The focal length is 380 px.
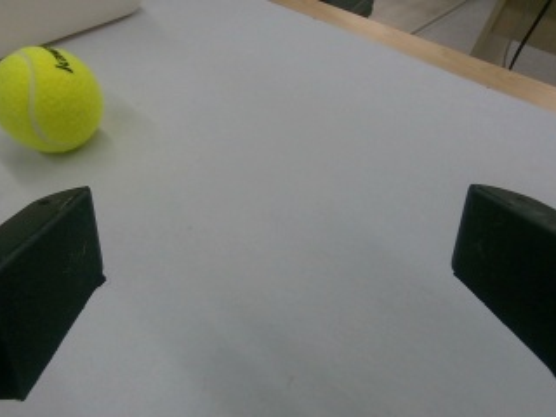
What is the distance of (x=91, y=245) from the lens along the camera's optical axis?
0.08 meters

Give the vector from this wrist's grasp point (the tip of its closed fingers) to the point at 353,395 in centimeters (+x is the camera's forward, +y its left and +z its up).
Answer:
(5.7, -3.3, -7.6)

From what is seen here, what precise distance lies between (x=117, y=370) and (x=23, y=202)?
0.13 meters

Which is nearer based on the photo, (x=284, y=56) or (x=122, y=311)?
(x=122, y=311)

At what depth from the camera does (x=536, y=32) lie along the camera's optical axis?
3.960 feet

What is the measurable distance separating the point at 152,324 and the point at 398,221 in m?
0.16

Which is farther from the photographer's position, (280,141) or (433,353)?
(280,141)

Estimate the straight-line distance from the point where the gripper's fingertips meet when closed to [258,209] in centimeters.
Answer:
12.4

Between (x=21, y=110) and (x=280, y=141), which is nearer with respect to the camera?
(x=21, y=110)

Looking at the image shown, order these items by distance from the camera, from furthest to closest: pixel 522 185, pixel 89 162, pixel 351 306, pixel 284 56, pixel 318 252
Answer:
1. pixel 284 56
2. pixel 522 185
3. pixel 89 162
4. pixel 318 252
5. pixel 351 306

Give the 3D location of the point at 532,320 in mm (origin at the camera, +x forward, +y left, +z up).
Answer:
(79, -50, -22)

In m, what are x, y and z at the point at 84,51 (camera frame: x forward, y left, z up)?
(0.347, 0.185, 0.151)

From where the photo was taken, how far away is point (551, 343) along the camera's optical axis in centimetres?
7.5

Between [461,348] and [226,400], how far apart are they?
11.6 centimetres

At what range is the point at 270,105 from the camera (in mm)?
313

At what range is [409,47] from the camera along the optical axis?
0.43m

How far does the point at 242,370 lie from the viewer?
0.17 m

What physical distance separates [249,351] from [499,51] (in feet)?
4.87

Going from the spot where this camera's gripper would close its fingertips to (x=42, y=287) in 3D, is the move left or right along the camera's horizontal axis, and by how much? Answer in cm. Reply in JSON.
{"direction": "left", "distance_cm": 4.4}

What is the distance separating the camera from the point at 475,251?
0.09 metres

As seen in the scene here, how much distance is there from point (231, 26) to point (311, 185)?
24.6 cm

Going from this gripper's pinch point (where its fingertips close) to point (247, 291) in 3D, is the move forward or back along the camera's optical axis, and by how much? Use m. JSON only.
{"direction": "forward", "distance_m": 0.086}

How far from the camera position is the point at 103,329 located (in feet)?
0.58

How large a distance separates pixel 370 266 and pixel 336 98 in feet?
0.56

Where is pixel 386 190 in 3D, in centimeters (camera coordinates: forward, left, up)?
(25.9, -7.2, 1.2)

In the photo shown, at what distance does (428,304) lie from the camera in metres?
0.20

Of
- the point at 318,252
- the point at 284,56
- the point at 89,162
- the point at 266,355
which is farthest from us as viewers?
the point at 284,56
